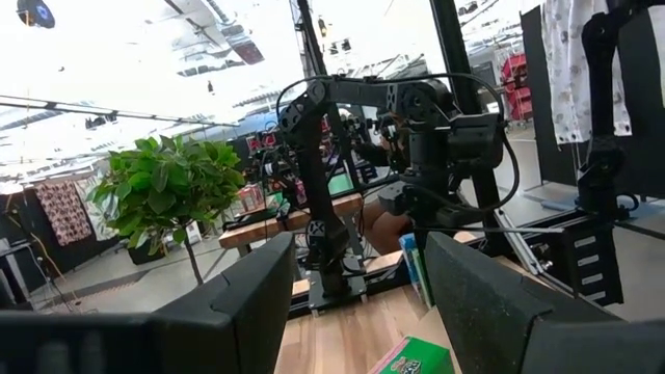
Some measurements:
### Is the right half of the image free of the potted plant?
yes

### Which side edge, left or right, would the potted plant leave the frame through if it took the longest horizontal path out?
right

